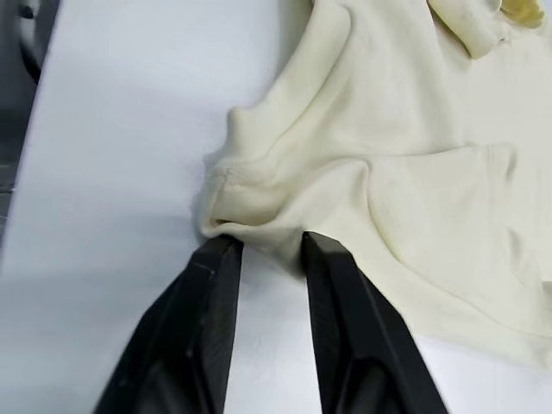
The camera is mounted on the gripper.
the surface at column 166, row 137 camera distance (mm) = 89
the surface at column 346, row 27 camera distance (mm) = 110
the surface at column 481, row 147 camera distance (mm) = 157
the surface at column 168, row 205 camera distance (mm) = 87
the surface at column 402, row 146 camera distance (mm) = 133
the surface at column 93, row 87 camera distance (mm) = 83
